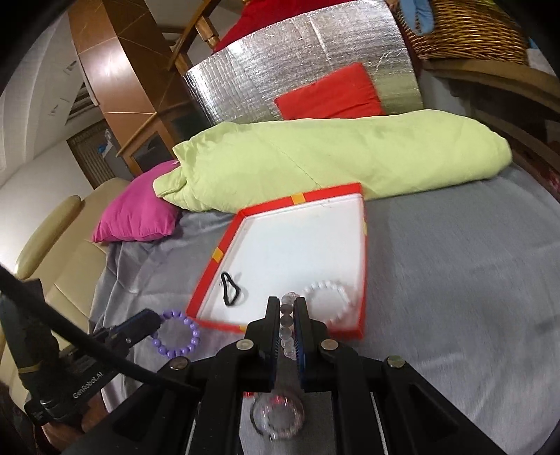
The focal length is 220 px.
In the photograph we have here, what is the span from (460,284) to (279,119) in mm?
954

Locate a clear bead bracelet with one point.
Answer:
(286, 325)

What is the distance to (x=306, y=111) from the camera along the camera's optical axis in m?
0.745

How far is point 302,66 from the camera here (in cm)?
66.0

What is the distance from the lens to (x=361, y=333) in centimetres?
18.9

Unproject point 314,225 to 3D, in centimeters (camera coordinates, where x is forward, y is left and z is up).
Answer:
(36.2, -5.2, 3.5)

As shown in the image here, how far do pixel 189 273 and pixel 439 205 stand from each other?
505 mm

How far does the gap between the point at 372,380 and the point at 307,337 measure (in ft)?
0.114

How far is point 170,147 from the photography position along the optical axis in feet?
2.730

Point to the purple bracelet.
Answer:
(176, 333)

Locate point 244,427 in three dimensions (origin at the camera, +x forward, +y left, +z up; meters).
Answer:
(0.170, 0.042, -0.196)

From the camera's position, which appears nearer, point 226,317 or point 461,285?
point 461,285

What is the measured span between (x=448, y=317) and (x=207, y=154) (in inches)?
22.25

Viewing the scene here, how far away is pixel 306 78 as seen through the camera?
0.699m

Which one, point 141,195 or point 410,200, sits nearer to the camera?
point 410,200

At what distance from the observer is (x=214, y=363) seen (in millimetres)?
69

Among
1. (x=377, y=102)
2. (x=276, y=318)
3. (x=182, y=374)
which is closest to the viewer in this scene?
(x=182, y=374)

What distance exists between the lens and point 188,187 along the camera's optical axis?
0.496 m

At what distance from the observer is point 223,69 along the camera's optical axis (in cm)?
70.1
